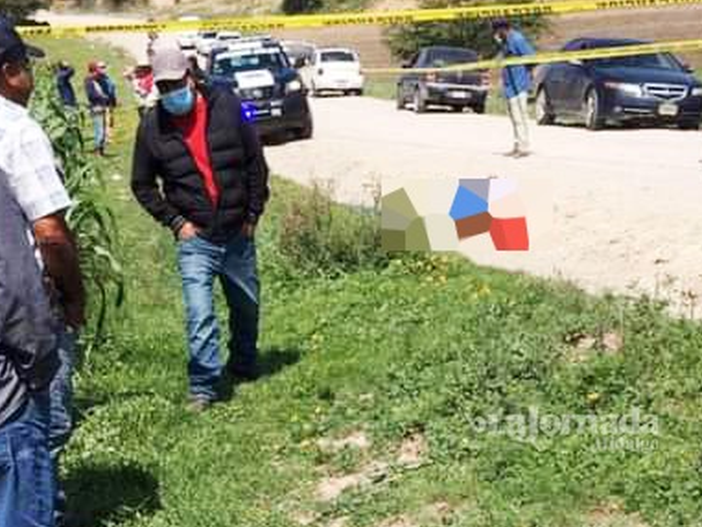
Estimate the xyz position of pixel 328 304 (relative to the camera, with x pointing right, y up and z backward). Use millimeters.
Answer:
(-154, -292, -8665)

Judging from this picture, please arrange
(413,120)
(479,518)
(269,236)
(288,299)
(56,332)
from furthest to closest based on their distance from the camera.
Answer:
(413,120) > (269,236) > (288,299) > (479,518) > (56,332)

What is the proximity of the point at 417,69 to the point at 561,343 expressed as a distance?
746 inches

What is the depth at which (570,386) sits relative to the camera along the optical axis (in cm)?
610

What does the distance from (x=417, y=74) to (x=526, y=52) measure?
9.65 metres

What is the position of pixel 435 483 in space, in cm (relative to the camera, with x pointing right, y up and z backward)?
(37, -96, -532)

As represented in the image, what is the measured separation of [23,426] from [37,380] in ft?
0.46

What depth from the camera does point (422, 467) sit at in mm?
5554

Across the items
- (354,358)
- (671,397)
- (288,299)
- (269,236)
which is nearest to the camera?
(671,397)

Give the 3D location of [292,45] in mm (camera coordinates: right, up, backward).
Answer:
(-1757, 6517, -37337)

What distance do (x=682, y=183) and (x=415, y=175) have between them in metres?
3.55

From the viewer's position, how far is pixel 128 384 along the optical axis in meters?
7.21

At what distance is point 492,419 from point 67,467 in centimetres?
209

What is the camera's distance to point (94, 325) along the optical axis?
8.12 metres

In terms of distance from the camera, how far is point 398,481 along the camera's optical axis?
214 inches

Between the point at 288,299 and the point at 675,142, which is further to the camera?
the point at 675,142

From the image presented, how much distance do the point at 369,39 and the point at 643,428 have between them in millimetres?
52902

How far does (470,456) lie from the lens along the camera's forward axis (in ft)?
18.2

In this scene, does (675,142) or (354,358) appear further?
(675,142)

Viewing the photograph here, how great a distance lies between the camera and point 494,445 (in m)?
5.57

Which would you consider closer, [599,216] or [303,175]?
[599,216]

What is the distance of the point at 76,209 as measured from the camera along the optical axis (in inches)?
279

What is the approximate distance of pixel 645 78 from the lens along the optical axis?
18687 mm
